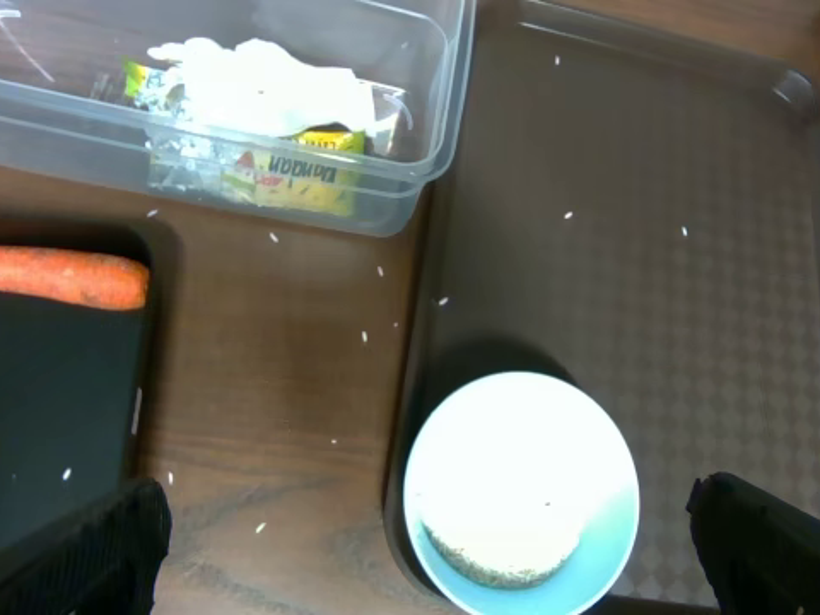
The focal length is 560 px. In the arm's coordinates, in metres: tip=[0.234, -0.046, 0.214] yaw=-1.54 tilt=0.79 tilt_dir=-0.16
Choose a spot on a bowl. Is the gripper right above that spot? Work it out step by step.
Bowl: pixel (518, 445)
Where the gripper would land: (353, 491)
Error right in the image: about 0.089 m
Error up in the image: about 0.025 m
Image right, in the arm's axes = (cos(yaw), sin(yaw)) = (cos(-1.54), sin(-1.54)) = (0.031, -1.000)
Image up, in the arm's axes = (-sin(yaw), cos(yaw)) = (1.000, 0.031)
Move = error right * image right + error up * image up = 0.089 * (0.031, -1.000) + 0.025 * (1.000, 0.031) = (0.028, -0.088) m
New position = tip + move = (0.234, -0.046) + (0.028, -0.088) = (0.262, -0.134) m
Distance to move = sqrt(0.028^2 + (-0.088)^2) = 0.092 m
Lined up (within 0.02 m)? 0.092 >= 0.02, so no
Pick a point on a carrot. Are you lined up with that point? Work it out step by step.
Carrot: pixel (96, 281)
Where the gripper would land: (353, 491)
Error right in the image: about -0.137 m
Error up in the image: about 0.099 m
Image right, in the arm's axes = (cos(yaw), sin(yaw)) = (cos(-1.54), sin(-1.54)) = (0.031, -1.000)
Image up, in the arm's axes = (-sin(yaw), cos(yaw)) = (1.000, 0.031)
Move = error right * image right + error up * image up = -0.137 * (0.031, -1.000) + 0.099 * (1.000, 0.031) = (0.095, 0.140) m
New position = tip + move = (0.234, -0.046) + (0.095, 0.140) = (0.329, 0.094) m
Distance to move = sqrt(0.095^2 + 0.140^2) = 0.169 m
Lined up (within 0.02 m)? 0.169 >= 0.02, so no
